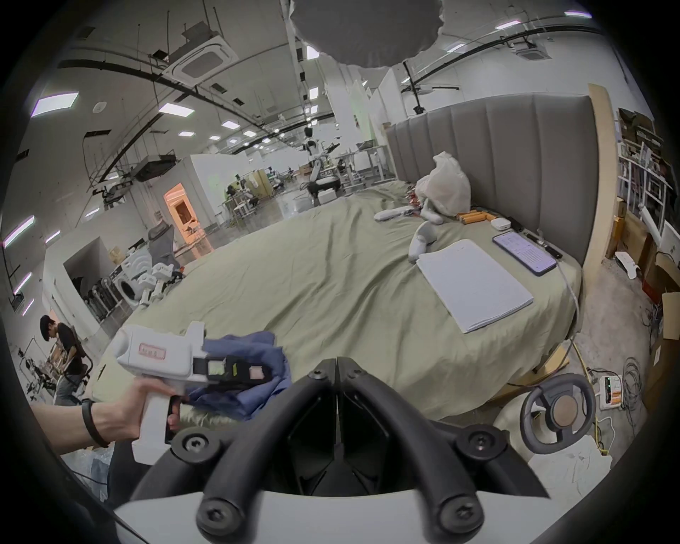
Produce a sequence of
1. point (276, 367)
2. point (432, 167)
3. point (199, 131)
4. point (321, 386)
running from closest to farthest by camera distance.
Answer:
1. point (321, 386)
2. point (276, 367)
3. point (432, 167)
4. point (199, 131)

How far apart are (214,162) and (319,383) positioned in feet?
26.139

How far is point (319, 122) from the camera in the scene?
18.342ft

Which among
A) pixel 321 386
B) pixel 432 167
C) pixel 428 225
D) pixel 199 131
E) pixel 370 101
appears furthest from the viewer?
pixel 199 131

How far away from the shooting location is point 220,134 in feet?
17.087

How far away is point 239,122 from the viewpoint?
5.186 meters

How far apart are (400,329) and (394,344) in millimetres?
29

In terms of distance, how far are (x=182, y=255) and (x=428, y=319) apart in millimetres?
6526

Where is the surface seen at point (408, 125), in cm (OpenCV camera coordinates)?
(31.5, -68.0, 73.5)

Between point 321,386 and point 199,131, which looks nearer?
point 321,386

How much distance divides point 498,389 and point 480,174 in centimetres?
58.6

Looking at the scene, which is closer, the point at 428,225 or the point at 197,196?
the point at 428,225

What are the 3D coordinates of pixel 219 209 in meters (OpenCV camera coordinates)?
(-4.159, -2.145, 5.888)

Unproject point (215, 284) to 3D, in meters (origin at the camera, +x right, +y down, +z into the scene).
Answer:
(-0.486, 0.048, 0.689)

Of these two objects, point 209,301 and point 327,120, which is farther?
point 327,120

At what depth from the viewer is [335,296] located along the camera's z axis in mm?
420

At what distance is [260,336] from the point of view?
361 millimetres

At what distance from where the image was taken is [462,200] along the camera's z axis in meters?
0.505

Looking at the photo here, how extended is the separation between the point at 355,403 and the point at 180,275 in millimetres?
1328

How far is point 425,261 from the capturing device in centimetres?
40.9

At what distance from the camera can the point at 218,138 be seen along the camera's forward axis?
5.281 metres

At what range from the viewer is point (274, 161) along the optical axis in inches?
240.62

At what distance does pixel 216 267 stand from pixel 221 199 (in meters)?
6.675
